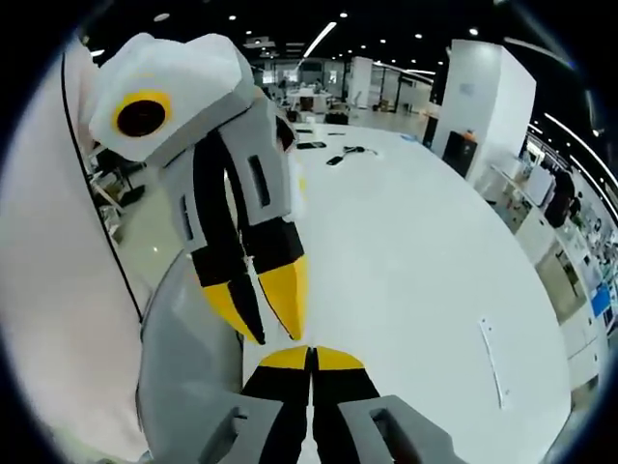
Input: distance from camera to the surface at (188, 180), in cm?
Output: 9.6cm
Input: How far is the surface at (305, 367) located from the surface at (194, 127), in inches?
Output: 4.9in
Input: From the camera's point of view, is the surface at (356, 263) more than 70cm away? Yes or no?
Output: no
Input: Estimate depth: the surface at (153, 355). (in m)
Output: 0.191m
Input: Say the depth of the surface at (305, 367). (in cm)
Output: 8.1cm
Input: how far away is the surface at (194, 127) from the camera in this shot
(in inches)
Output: 2.9in
